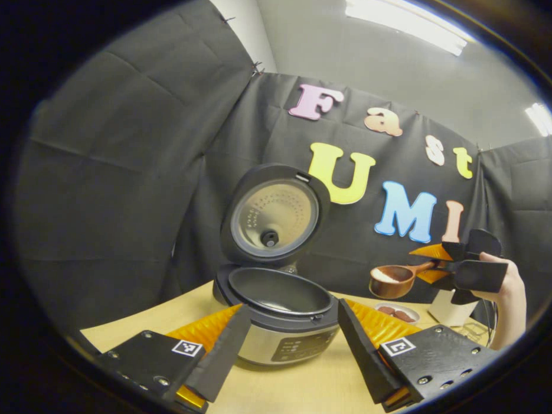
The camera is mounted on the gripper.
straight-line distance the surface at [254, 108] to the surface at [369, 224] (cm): 98
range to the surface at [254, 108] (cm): 98
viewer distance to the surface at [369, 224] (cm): 86
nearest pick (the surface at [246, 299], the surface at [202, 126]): surface at [246, 299]
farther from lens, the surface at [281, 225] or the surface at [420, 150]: surface at [420, 150]
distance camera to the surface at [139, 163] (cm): 54
